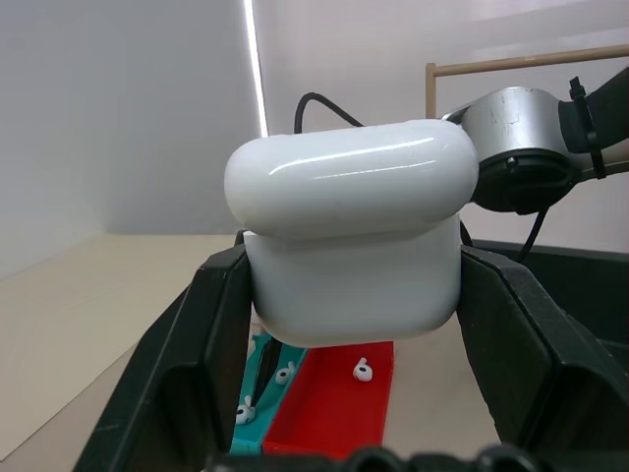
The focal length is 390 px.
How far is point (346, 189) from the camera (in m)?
0.075
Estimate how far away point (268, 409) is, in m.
0.320
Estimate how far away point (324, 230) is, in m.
0.080
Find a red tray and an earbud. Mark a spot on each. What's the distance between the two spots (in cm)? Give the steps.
Red tray: at (330, 415), depth: about 30.9 cm
Earbud: at (246, 413), depth: about 31.0 cm
Gap across the image: about 6.8 cm
Depth gap = 31.0 - 30.9 = 0.1 cm
Straight-line distance = sqrt(gap across the image^2 + depth gap^2) = sqrt(6.8^2 + 0.1^2) = 6.8 cm
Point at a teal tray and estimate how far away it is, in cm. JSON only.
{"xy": [250, 435], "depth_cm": 29.6}
